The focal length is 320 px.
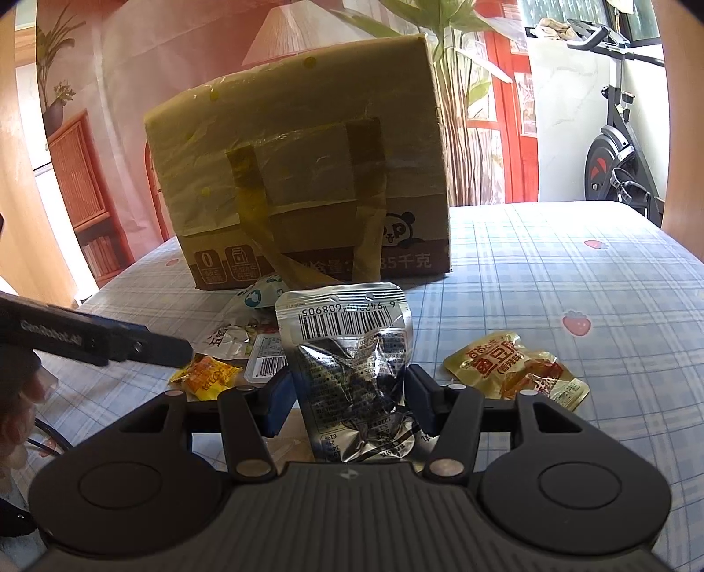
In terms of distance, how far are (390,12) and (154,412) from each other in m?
0.736

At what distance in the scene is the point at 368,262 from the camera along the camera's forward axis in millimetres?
276

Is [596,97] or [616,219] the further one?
[596,97]

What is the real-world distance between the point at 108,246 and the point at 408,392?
3.033 feet

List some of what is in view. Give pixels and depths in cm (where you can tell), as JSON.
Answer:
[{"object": "exercise bike", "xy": [616, 132]}, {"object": "checked tablecloth", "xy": [572, 273], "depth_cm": 26.4}, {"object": "silver snack pouch", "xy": [348, 352], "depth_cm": 12.8}, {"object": "yellow-orange snack packet", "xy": [511, 365], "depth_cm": 18.5}]

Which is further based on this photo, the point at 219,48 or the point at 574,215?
the point at 219,48

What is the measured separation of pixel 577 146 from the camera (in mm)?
1243

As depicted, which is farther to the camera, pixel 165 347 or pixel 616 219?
pixel 616 219

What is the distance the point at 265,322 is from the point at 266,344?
3.8cm

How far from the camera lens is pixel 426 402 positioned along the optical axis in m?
0.099

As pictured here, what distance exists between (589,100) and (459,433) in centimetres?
184.9

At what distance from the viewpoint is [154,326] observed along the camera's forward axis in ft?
1.088

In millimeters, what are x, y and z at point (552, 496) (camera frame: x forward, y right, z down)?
(42, 37, 36)

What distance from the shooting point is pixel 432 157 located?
0.249m

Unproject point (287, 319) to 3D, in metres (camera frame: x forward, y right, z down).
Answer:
(0.129, -0.023, 0.010)

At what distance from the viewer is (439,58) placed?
522 millimetres

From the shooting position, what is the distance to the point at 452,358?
211 mm

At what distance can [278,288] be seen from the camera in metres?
0.279
